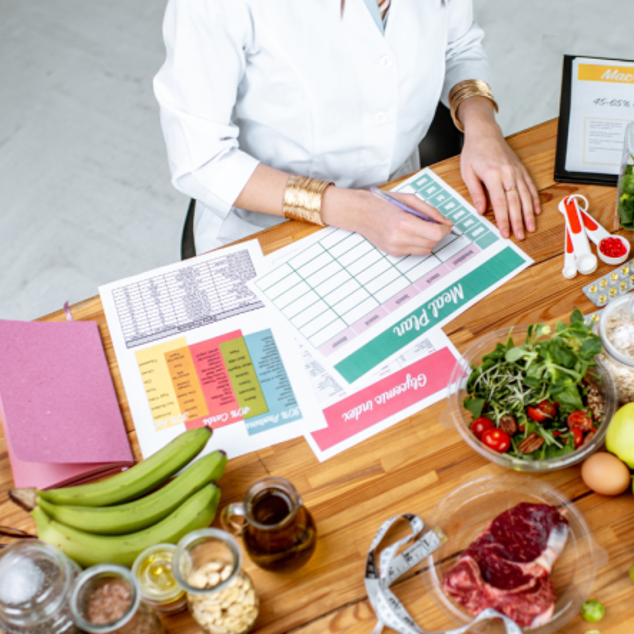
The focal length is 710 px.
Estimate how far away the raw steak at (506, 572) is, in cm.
95.2
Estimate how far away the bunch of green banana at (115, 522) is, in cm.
98.3
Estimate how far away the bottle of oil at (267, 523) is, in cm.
93.8
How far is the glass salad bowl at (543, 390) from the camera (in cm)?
106.4
